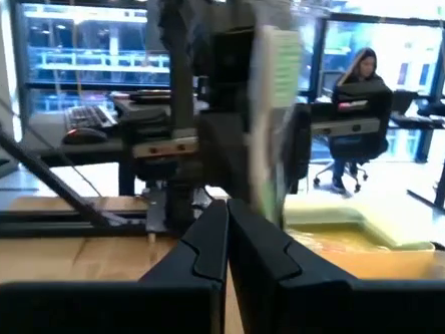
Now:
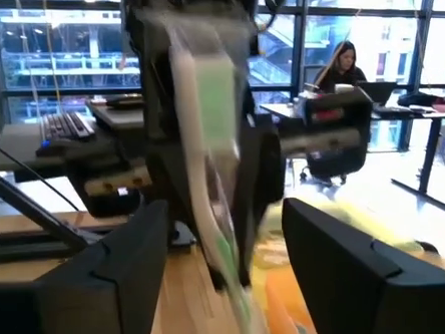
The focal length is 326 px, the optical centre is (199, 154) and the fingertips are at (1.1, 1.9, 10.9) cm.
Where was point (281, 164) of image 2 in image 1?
[310, 142]
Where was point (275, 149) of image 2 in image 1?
[306, 127]
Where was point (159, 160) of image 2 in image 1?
[208, 126]
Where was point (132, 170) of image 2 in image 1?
[175, 138]
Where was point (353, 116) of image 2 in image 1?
[375, 107]
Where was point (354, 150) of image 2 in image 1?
[373, 137]
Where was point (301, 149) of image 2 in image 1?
[327, 131]
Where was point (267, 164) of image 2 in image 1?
[298, 140]
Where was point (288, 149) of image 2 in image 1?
[316, 130]
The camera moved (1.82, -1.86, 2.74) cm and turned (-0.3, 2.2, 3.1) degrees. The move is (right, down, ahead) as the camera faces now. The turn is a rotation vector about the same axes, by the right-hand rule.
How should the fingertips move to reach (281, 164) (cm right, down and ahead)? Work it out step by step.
Match in image 1: (310, 142)
Lens distortion: small
Corrected for the turn = (310, 142) rotated by (0.3, -2.2, -3.1) degrees = (295, 135)
Parallax in y = 135 - 164 = -29 px
Pixels from centre = 135 - 154 = -19 px
Depth = (focal length × move down - pixels from centre × move ahead) / parallax = (326 × (-1.86) - (-19) × 2.74) / (-29) = (-606.36 - (-52.06)) / (-29) = -554.3 / (-29) = 19.1 cm
Right of the camera = (x - centre x) × depth / focal length = (281 - 199) × 19.1 / 326 = 4.8 cm
Down from the camera = (y - centre y) × depth / focal length = (164 - 154) × 19.1 / 326 = 0.6 cm
From the fingertips = (right, down, depth) - fingertips = (4.8, 0.6, 19.1) - (1.1, 1.9, 10.9) = (3.7, -1.3, 8.2) cm
Between the fingers? no
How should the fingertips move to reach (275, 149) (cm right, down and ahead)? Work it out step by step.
Match in image 1: (306, 127)
Lens distortion: small
Corrected for the turn = (306, 127) rotated by (0.3, -2.2, -3.1) degrees = (291, 120)
Parallax in y = 120 - 149 = -29 px
Pixels from centre = 120 - 154 = -34 px
Depth = (focal length × move down - pixels from centre × move ahead) / parallax = (326 × (-1.86) - (-34) × 2.74) / (-29) = (-606.36 - (-93.16)) / (-29) = -513.2 / (-29) = 17.7 cm
Right of the camera = (x - centre x) × depth / focal length = (275 - 199) × 17.7 / 326 = 4.1 cm
Down from the camera = (y - centre y) × depth / focal length = (149 - 154) × 17.7 / 326 = -0.3 cm
From the fingertips = (right, down, depth) - fingertips = (4.1, -0.3, 17.7) - (1.1, 1.9, 10.9) = (3.0, -2.2, 6.8) cm
Between the fingers? no
